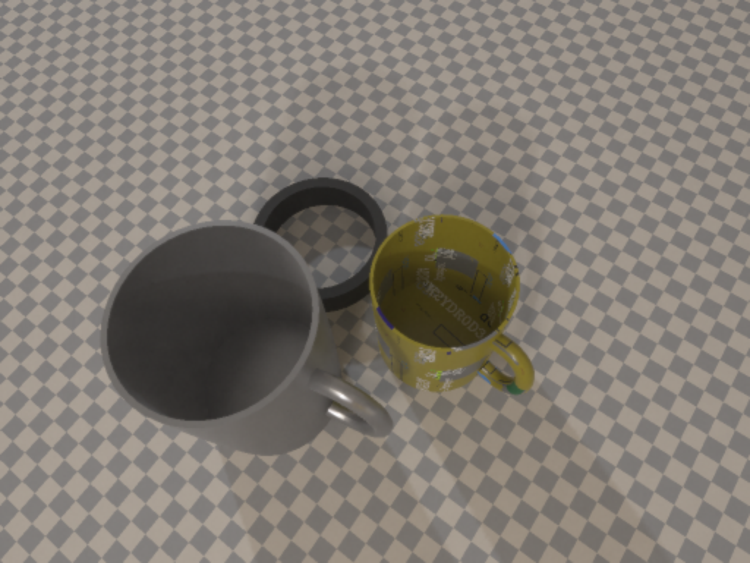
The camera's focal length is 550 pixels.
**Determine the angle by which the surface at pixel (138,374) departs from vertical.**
Roughly 0°

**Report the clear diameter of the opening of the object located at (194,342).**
Roughly 8.8 centimeters

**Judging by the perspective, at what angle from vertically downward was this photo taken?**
Roughly 24°

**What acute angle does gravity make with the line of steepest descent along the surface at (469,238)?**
Roughly 0°

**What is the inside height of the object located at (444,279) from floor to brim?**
Roughly 8.1 centimeters

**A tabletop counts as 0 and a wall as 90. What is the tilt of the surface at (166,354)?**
Roughly 89°

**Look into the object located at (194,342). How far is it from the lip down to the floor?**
Roughly 11.9 centimeters

